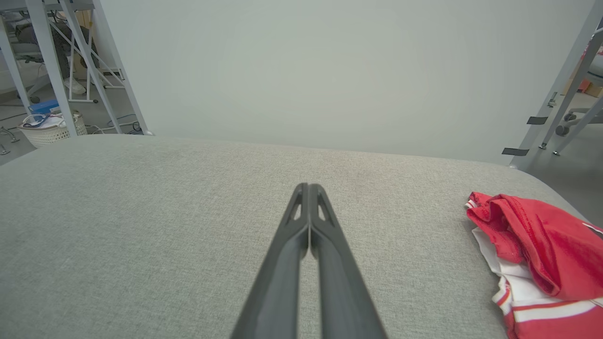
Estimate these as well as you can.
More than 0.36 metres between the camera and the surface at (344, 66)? yes
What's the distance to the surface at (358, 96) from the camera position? It's roughly 0.623 metres from the lens.
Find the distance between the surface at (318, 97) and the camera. About 0.645 metres.
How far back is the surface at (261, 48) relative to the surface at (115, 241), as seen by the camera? Looks like 0.337 metres.
